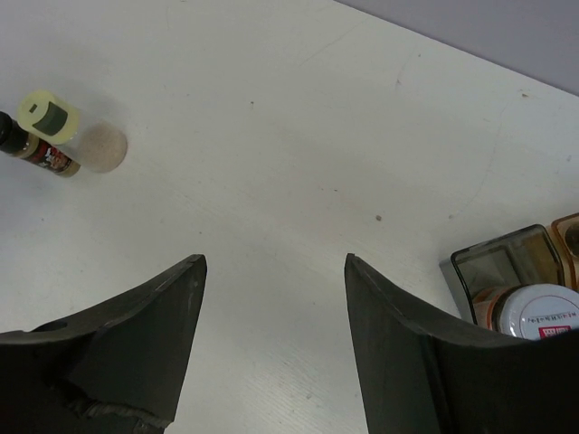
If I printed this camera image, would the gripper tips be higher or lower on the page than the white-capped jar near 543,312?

Higher

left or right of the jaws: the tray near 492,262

right

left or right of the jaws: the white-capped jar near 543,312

right

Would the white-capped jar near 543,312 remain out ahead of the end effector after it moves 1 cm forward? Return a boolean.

True

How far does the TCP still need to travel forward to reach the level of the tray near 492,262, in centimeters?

11.1

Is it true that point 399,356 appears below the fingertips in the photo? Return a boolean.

True

